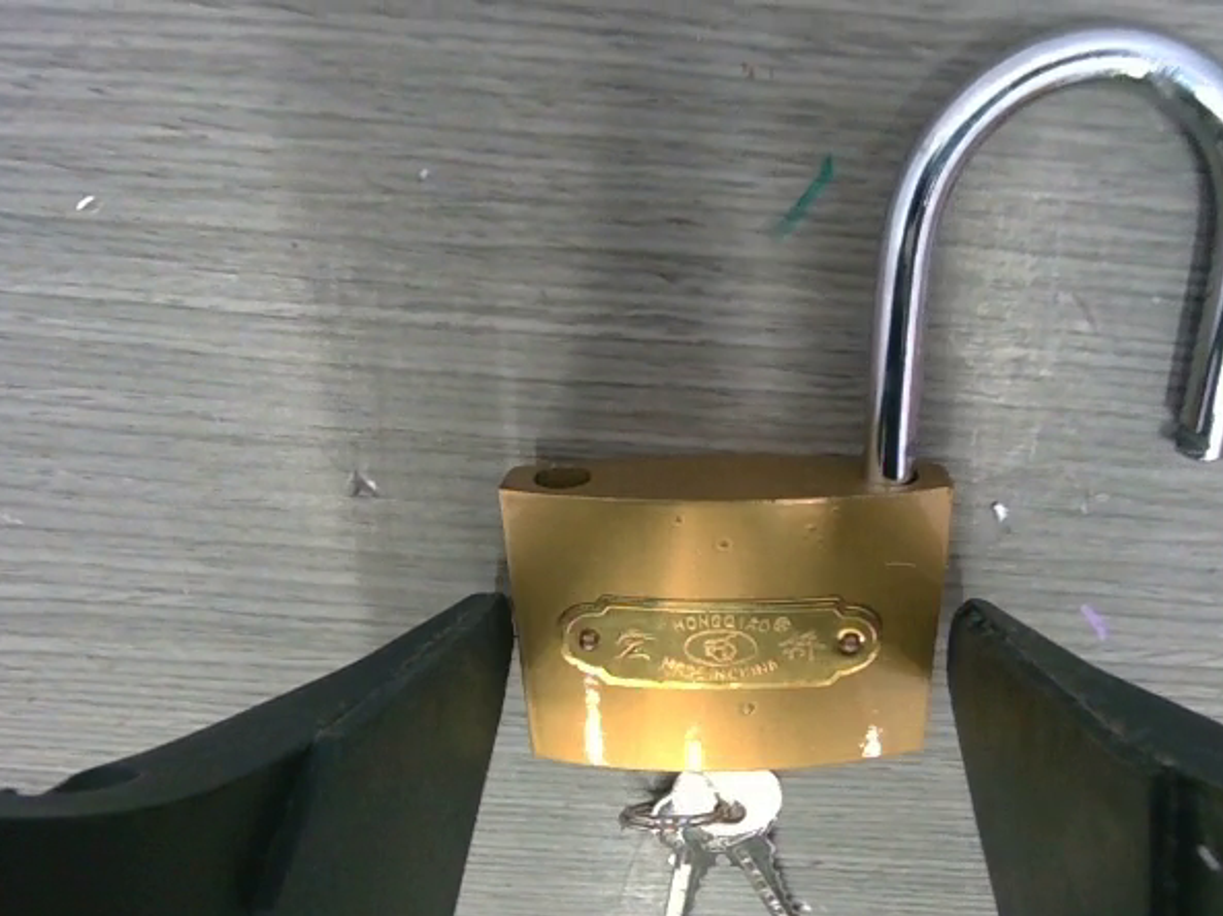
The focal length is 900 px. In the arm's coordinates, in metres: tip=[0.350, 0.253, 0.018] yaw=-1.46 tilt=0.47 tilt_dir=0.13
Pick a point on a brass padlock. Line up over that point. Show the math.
Brass padlock: pixel (729, 576)
Spot straight below the gripper: (721, 614)
Gap right in the picture ≈ 0.002 m
Gap up in the picture ≈ 0.014 m
Picture right, in the arm's axes = (cos(yaw), sin(yaw)) = (cos(-1.46), sin(-1.46)) = (0.111, -0.994)
Picture up, in the arm's axes = (-sin(yaw), cos(yaw)) = (0.994, 0.111)
Move = gap right × picture right + gap up × picture up = 0.002 × (0.111, -0.994) + 0.014 × (0.994, 0.111) = (0.014, 0.000) m
Target = tip + move = (0.350, 0.253) + (0.014, 0.000) = (0.364, 0.253) m
Distance to move = √(0.014² + 0.000²) = 0.014 m
Lined up before moving (within 0.02 m)? 0.014 < 0.02, so yes
